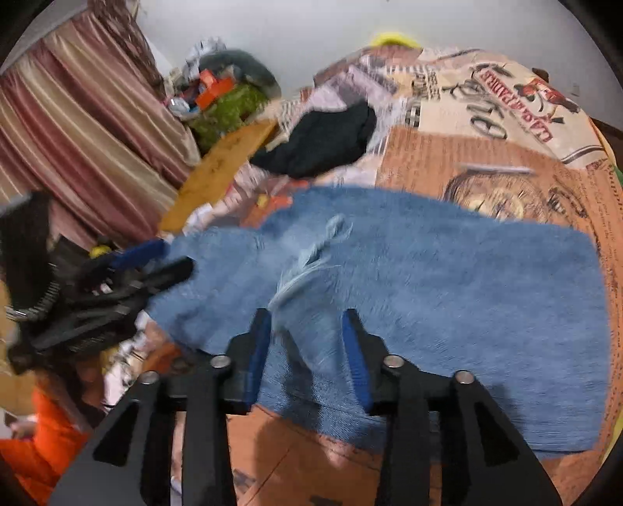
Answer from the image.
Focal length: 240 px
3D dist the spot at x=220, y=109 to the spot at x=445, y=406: 168 cm
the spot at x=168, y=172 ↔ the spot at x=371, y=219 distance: 172 cm
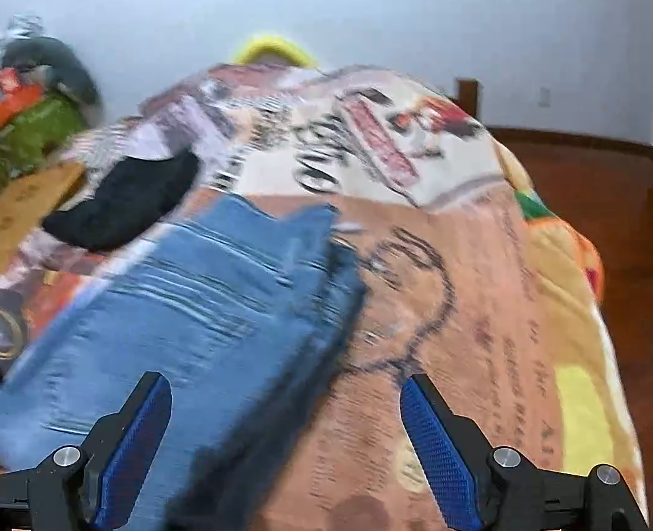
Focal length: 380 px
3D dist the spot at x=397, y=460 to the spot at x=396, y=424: 3 cm
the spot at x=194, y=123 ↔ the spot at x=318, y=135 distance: 29 cm
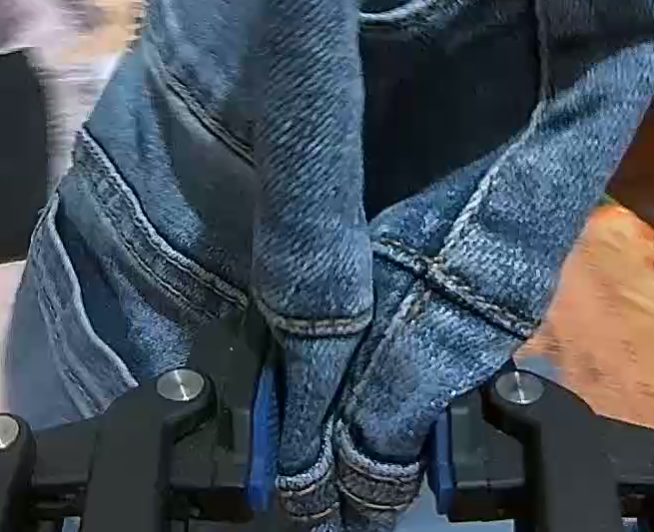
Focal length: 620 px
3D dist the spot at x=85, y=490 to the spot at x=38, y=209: 39 cm
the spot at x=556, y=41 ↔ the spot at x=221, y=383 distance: 7 cm
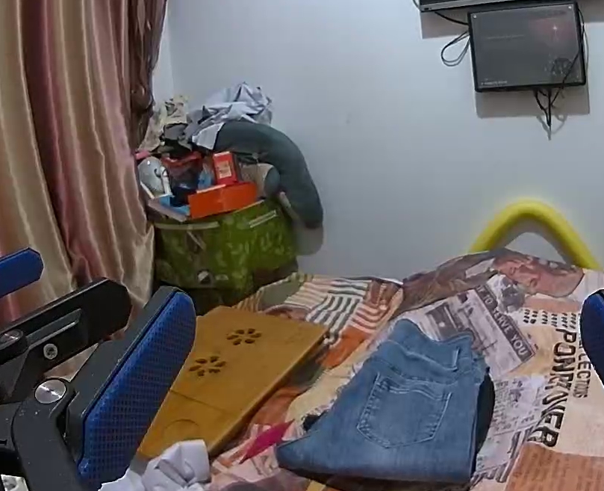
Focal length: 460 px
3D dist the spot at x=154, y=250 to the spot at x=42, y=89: 80 cm
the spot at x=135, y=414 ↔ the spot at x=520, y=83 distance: 156 cm
